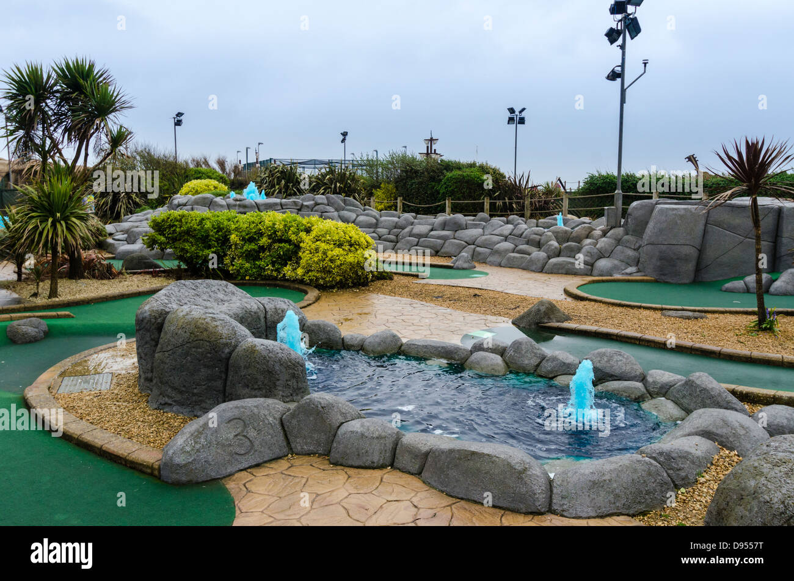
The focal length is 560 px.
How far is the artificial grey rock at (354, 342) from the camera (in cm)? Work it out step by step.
Edges: (342, 338), (366, 338)
Real span: about 27.8 cm
Apparent span = 366 - 342 = 24 px
Distance = focal length * real span / apparent span = 560 * 27.8 / 24 = 648.7 cm
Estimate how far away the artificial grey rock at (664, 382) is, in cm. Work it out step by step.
Edges: (644, 380), (684, 380)
Real span: about 35.6 cm
Apparent span = 684 - 644 = 40 px
Distance = focal length * real span / apparent span = 560 * 35.6 / 40 = 498.4 cm
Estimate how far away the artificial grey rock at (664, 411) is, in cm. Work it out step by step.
Edges: (640, 404), (687, 414)
Real span: about 39.2 cm
Apparent span = sqrt((687 - 640)^2 + (414 - 404)^2) = 48 px
Distance = focal length * real span / apparent span = 560 * 39.2 / 48 = 457.3 cm
